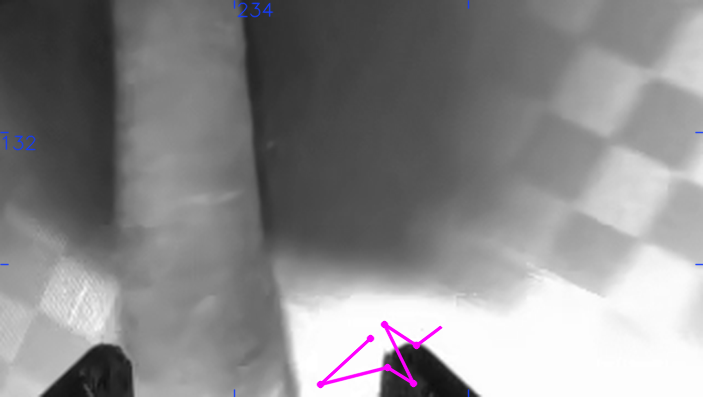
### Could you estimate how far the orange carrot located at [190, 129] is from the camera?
approximately 3.9 in

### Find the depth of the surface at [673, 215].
approximately 5.0 in

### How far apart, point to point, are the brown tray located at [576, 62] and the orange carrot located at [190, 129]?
approximately 2.5 in

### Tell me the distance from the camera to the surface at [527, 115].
approximately 4.9 in

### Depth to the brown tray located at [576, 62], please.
approximately 4.8 in

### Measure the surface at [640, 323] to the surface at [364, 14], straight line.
approximately 2.8 in

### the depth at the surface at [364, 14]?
approximately 4.7 in

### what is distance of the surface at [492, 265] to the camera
approximately 5.1 in

